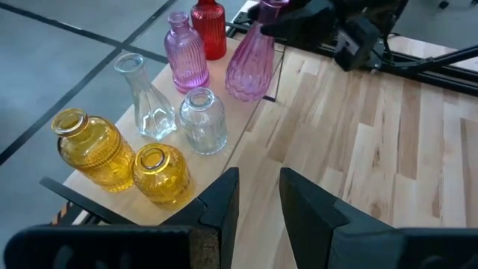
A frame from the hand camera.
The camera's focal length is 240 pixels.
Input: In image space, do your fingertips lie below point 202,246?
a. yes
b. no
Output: b
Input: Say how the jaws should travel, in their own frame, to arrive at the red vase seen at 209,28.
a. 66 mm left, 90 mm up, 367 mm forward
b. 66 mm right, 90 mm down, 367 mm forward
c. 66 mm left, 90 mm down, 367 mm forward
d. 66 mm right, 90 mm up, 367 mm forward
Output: a
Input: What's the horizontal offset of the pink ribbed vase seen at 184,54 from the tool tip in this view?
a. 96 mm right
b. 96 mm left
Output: b
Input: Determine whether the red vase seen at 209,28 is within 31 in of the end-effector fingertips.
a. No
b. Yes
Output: b
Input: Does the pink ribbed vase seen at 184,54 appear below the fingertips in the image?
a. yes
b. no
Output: b
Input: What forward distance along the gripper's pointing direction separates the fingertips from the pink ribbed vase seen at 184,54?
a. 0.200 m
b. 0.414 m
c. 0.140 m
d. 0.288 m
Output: d
